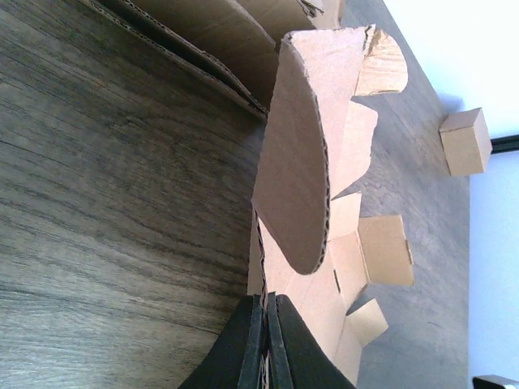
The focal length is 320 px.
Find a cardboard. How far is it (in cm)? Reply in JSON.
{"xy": [464, 131], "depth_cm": 60.9}
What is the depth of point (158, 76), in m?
0.212
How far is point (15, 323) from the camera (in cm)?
14.7
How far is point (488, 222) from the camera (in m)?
0.766
